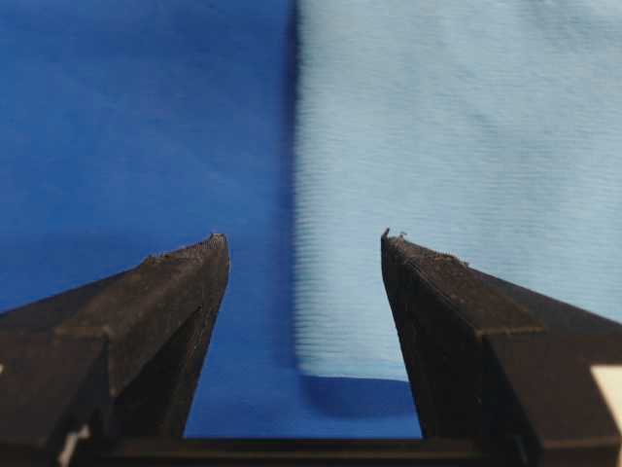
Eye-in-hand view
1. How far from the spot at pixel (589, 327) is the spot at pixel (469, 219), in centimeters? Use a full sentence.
The distance separating the spot at pixel (469, 219) and the spot at pixel (589, 327) is roughly 12.6 cm.
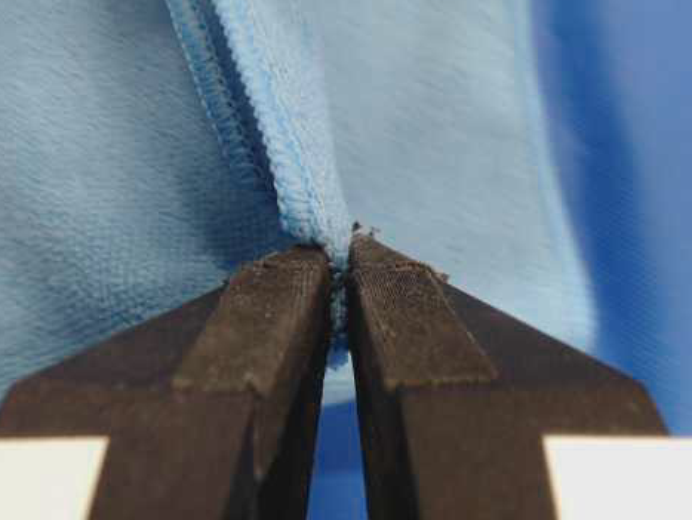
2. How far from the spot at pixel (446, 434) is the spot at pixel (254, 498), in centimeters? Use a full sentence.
The distance separating the spot at pixel (254, 498) and the spot at pixel (446, 434) is roughly 2.0 cm.
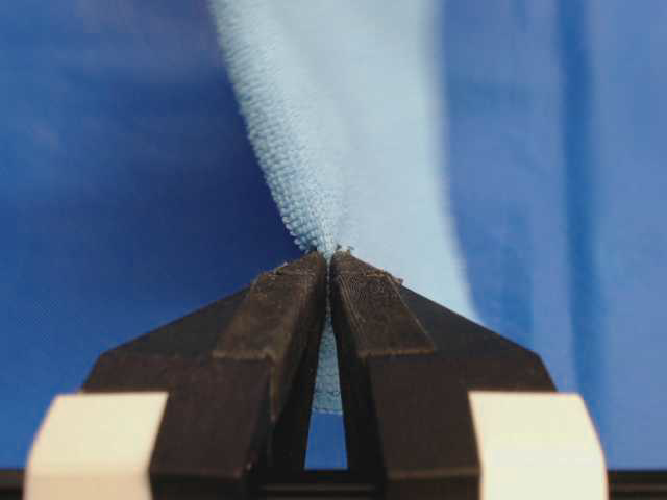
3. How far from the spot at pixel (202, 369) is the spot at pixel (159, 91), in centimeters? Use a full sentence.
The distance separating the spot at pixel (159, 91) and the spot at pixel (202, 369) is roughly 24.3 cm.
